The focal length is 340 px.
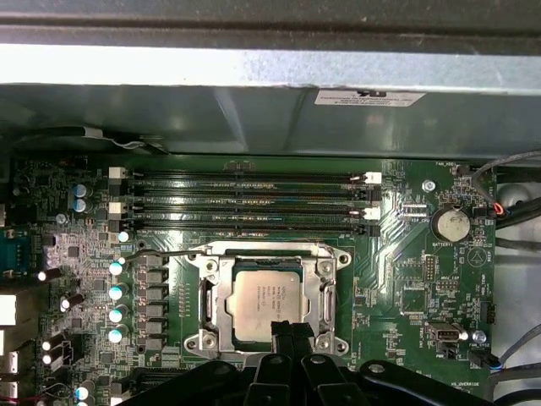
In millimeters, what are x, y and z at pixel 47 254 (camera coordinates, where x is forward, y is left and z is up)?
(208, 140, -30)

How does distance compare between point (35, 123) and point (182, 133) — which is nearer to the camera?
point (35, 123)

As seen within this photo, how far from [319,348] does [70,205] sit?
17.8cm

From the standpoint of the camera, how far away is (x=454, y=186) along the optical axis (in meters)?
0.21

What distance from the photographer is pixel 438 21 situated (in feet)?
0.19

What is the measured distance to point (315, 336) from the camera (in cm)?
20.1

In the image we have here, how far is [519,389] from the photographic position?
22.1 cm

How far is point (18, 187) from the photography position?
0.670 ft

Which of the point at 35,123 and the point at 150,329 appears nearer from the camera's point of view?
the point at 35,123

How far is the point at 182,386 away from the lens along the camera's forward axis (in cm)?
9.8

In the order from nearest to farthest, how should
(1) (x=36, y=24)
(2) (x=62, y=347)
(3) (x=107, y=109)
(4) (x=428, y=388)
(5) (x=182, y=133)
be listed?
(1) (x=36, y=24)
(4) (x=428, y=388)
(3) (x=107, y=109)
(5) (x=182, y=133)
(2) (x=62, y=347)

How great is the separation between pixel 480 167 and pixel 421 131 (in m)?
0.07

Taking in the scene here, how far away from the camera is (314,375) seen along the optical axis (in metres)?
0.10

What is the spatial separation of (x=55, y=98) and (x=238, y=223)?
0.12 m

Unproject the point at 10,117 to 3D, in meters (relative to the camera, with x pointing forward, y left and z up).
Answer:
(0.137, 0.108, 0.037)

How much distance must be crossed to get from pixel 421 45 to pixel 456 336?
193mm

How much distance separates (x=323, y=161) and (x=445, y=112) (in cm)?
9.9

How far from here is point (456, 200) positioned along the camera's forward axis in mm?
209

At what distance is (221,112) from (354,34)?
82mm

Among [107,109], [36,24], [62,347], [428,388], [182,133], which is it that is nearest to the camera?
[36,24]

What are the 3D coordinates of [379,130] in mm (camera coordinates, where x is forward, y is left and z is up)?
(142, -46, 33)

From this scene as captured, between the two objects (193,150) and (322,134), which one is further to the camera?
(193,150)

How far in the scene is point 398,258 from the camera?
0.21m
